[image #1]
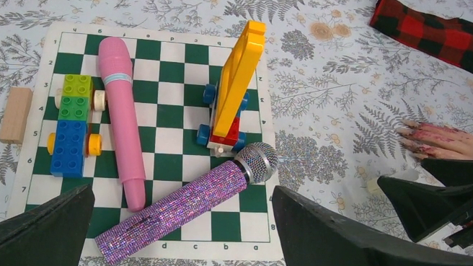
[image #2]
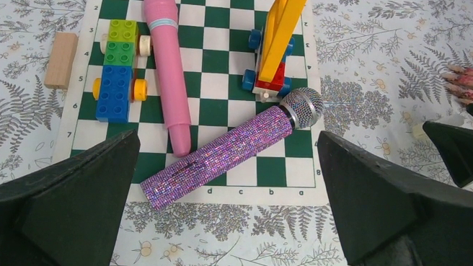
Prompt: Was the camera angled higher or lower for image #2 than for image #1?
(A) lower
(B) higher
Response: A

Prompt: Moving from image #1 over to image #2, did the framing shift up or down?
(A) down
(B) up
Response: A

